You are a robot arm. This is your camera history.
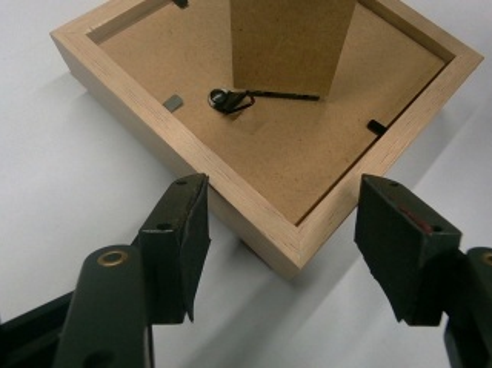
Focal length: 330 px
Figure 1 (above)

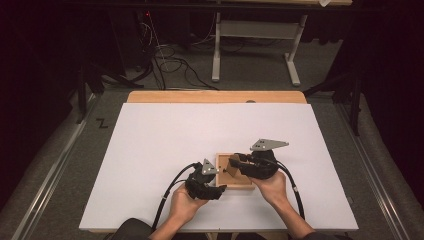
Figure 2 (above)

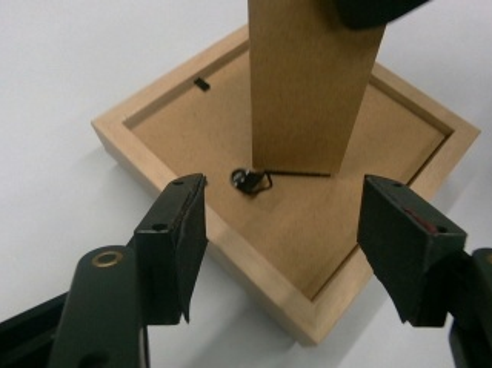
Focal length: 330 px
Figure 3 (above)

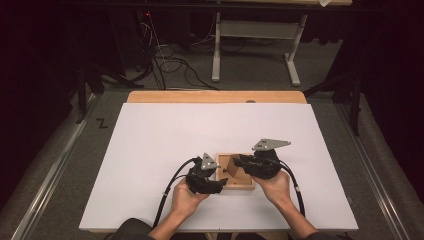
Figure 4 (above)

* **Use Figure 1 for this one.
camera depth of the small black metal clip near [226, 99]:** 11.8 cm
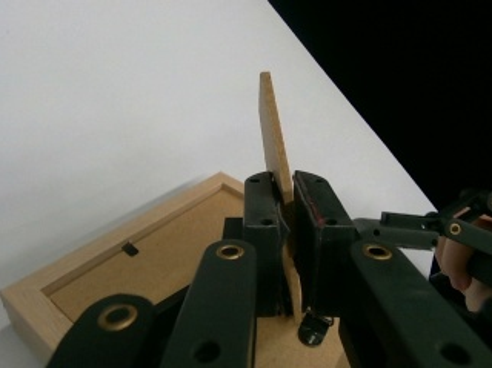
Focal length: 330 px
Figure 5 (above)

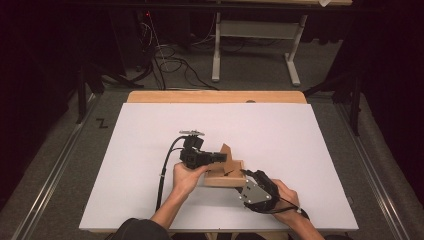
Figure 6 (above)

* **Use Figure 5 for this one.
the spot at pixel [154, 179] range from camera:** 20.3 cm
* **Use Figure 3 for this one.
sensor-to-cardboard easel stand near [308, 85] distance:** 10.7 cm
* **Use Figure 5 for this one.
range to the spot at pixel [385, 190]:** 39.5 cm
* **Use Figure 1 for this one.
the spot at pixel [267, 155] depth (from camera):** 11.2 cm
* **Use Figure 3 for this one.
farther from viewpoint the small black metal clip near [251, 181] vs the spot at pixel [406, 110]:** the spot at pixel [406, 110]
